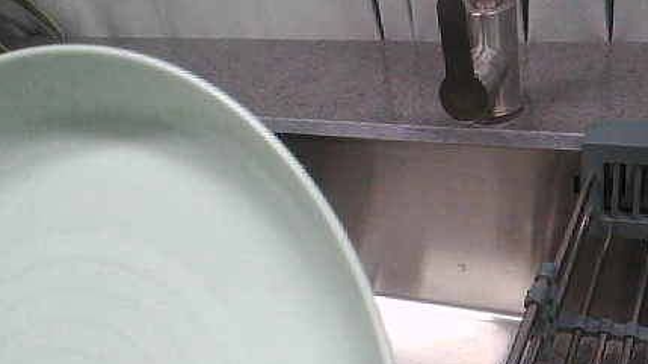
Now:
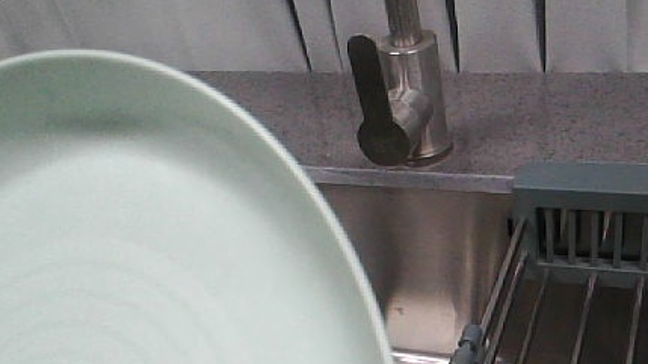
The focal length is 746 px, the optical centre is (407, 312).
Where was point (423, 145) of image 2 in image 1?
[497, 104]
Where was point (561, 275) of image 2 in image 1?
[624, 230]
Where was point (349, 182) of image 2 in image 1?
[423, 139]
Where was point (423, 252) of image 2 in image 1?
[490, 209]
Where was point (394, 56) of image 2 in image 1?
[476, 17]
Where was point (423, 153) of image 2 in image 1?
[497, 111]
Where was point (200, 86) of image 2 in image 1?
moved
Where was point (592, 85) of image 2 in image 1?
out of view
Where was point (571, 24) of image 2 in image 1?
out of view
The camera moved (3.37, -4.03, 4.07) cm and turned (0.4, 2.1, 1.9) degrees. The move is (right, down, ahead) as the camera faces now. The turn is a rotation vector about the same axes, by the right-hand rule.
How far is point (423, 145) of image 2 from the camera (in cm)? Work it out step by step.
In image 1: (497, 104)
Lens distortion: small
Corrected for the turn = (497, 104) rotated by (-0.4, -2.1, -1.9) degrees = (462, 108)
Shift in x = 462 - 423 = 39 px
Pixels from centre = 462 - 407 = 55 px
Depth = (focal length · move right - pixels from centre · move ahead) / shift = (746 · 3.37 - 55 · 4.07) / 39 = (2514.02 - 223.85) / 39 = 2290.17 / 39 = 58.7 cm
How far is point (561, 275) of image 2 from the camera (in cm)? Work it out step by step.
In image 1: (624, 230)
Lens distortion: small
Corrected for the turn = (624, 230) rotated by (-0.4, -2.1, -1.9) degrees = (592, 229)
Shift in y = 229 - 275 = -46 px
Pixels from centre = 229 - 312 = -83 px
Depth = (focal length · move down - pixels from centre · move ahead) / shift = (746 · (-4.03) - (-83) · 4.07) / (-46) = (-3006.38 - (-337.81)) / (-46) = -2668.57 / (-46) = 58.0 cm
